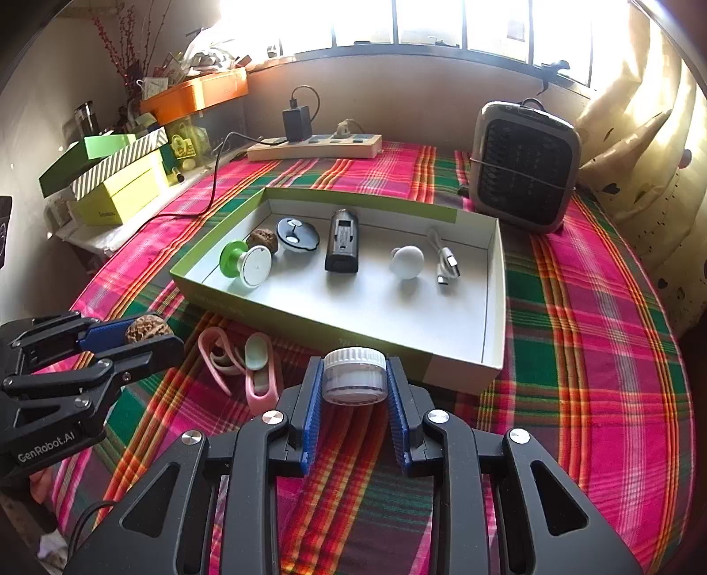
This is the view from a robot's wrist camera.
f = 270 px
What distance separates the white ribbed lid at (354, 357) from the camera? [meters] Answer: 0.105 meters
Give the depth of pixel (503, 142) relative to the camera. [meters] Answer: 0.205 meters
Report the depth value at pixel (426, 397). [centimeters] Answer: 9.0 centimeters
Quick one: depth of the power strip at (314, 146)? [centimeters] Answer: 41.6 centimeters
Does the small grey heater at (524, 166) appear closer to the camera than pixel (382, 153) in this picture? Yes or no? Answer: Yes
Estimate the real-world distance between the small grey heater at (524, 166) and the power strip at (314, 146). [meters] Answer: 0.341 meters
